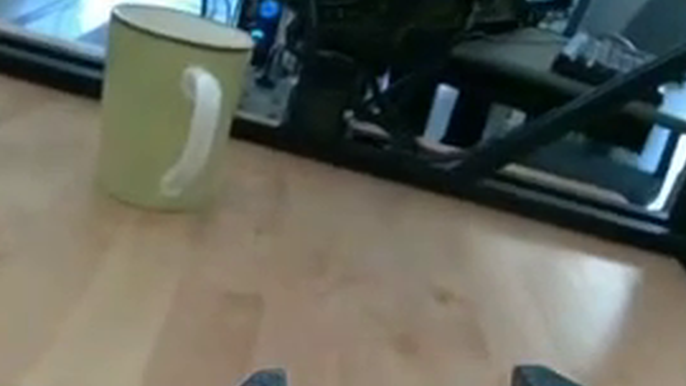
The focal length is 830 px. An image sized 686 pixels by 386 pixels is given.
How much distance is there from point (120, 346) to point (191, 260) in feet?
0.367

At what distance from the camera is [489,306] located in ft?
1.835

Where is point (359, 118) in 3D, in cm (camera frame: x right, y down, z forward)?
(1.5, -7.0, 78.8)

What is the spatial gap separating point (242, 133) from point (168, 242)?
0.252 meters

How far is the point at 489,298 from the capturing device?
0.569 metres

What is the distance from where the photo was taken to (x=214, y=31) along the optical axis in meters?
0.526

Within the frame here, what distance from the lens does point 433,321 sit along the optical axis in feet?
1.674

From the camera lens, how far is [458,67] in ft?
4.084

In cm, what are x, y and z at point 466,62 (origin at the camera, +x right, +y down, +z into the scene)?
(18.0, -19.0, 123.4)

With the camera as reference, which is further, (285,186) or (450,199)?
(450,199)

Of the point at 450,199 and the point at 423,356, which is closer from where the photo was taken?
the point at 423,356

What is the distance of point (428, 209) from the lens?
0.707 meters

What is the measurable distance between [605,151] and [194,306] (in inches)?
34.24

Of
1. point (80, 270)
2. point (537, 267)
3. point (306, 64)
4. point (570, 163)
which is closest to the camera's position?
point (80, 270)

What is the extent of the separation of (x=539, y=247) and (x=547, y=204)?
0.082m

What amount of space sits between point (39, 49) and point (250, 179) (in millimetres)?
267

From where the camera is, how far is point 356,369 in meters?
0.432

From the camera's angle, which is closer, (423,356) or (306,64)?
(423,356)

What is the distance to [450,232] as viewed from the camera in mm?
669

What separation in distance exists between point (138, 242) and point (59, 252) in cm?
5.2

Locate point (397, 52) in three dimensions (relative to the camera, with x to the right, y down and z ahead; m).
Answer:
(0.047, -0.121, 0.725)

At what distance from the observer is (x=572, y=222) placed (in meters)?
0.773

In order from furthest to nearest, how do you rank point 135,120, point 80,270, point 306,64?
point 306,64 > point 135,120 > point 80,270
